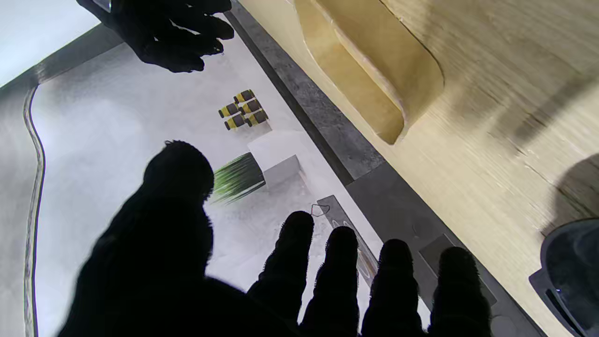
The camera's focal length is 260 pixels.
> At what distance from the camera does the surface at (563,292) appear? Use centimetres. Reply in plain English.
The surface at (563,292) lies at roughly 16.1 cm from the camera.
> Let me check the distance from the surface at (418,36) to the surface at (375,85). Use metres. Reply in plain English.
The surface at (418,36) and the surface at (375,85) sit about 0.098 m from each other.
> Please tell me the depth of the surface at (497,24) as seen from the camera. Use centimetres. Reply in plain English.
In camera coordinates, the surface at (497,24) has a depth of 12.0 cm.
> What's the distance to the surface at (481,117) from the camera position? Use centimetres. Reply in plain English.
Seen from the camera, the surface at (481,117) lies at a depth of 16.6 cm.
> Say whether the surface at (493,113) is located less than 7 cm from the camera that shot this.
No.
